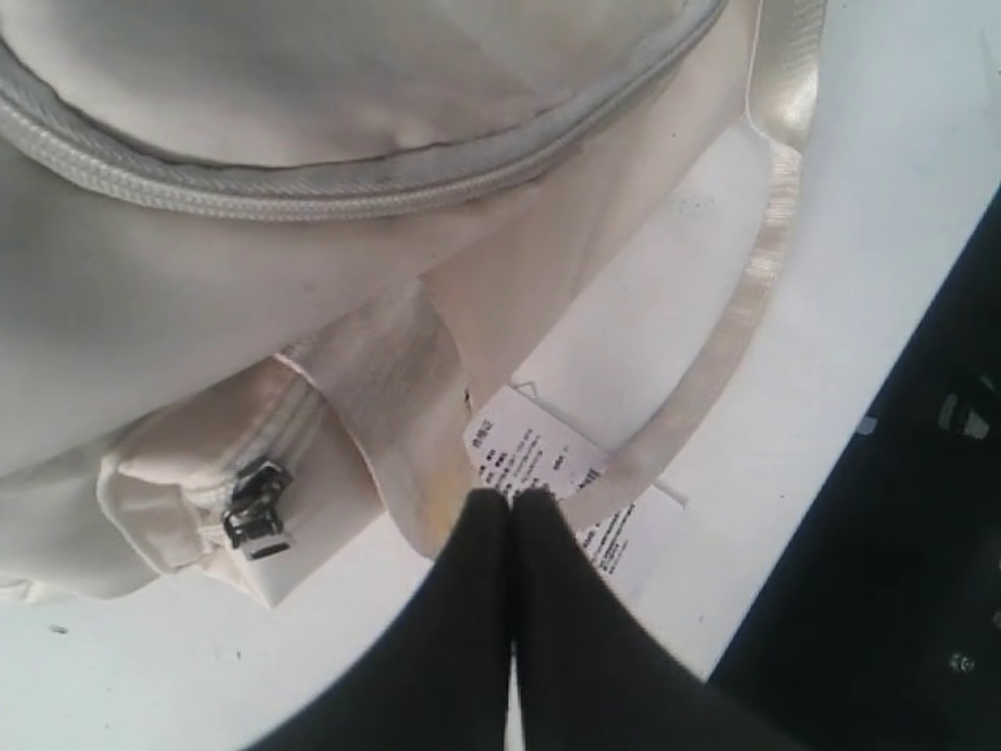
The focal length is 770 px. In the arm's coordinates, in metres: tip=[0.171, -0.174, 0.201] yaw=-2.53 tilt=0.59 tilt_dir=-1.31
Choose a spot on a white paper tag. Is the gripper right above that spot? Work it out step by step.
White paper tag: at (520, 446)
Going straight down, the gripper lands at: (392, 513)
Error right in the image ≈ 0.051 m
Error up in the image ≈ 0.027 m
Image right, in the arm's axes = (cos(yaw), sin(yaw)) = (cos(-2.53), sin(-2.53)) = (-0.819, -0.574)
Image up, in the arm's axes = (-sin(yaw), cos(yaw)) = (0.574, -0.819)
Move = error right × image right + error up × image up = 0.051 × (-0.819, -0.574) + 0.027 × (0.574, -0.819) = (-0.026, -0.051) m
Goal = tip + move = (0.171, -0.174) + (-0.026, -0.051) = (0.145, -0.225) m
Length of the move = √((-0.026)² + (-0.051)²) = 0.057 m
Lined up (within 0.02 m)? 0.057 ≥ 0.02, so no
